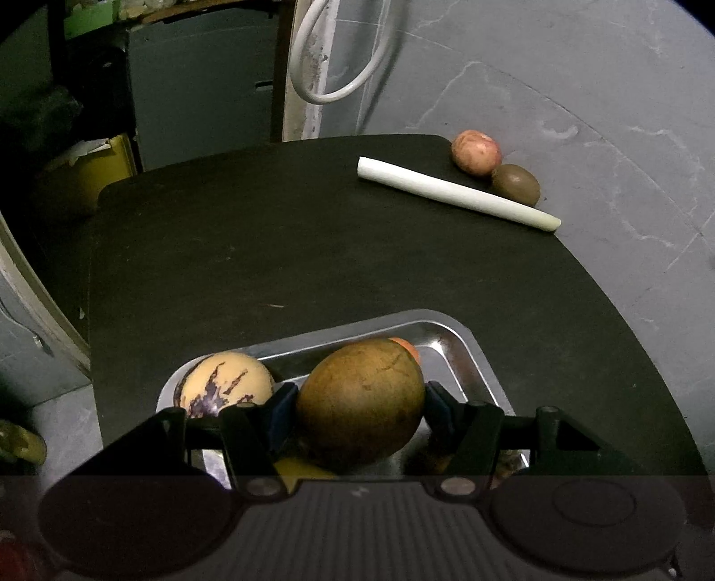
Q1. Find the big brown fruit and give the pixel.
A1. (361,402)

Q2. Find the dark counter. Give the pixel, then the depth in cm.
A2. (291,250), 25 cm

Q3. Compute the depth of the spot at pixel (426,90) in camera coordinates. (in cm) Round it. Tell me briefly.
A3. Maybe 45 cm.

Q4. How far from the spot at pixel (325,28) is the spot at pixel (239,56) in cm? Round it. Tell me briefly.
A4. Close to 40 cm.

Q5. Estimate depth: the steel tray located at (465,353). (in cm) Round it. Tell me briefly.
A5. Looks like 21 cm.

